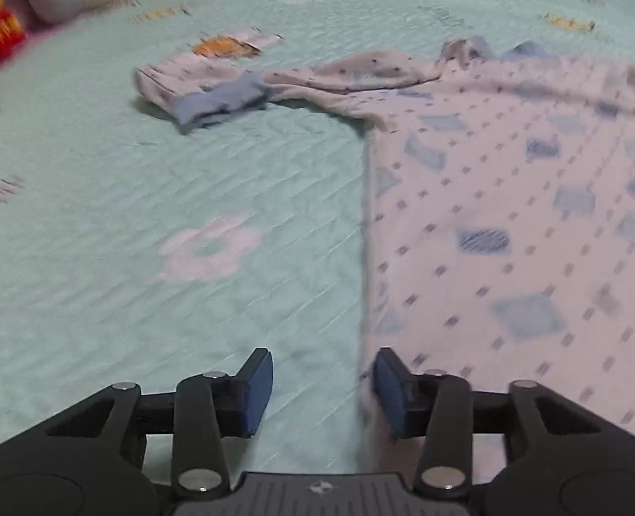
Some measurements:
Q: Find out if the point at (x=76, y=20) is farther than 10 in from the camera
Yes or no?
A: Yes.
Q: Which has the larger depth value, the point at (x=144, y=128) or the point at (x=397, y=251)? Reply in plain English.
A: The point at (x=144, y=128), I'd say.
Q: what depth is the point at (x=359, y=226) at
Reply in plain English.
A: Close to 8.4 in.
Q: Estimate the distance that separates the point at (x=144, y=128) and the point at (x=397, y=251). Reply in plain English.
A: Approximately 9.3 in.
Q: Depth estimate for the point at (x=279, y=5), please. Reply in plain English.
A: Around 22.9 in.
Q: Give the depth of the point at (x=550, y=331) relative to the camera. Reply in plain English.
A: It's 6.3 in away.
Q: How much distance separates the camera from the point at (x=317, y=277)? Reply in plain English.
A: Close to 7.5 in.
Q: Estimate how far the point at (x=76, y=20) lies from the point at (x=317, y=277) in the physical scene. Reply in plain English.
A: It comes to 42.1 in.
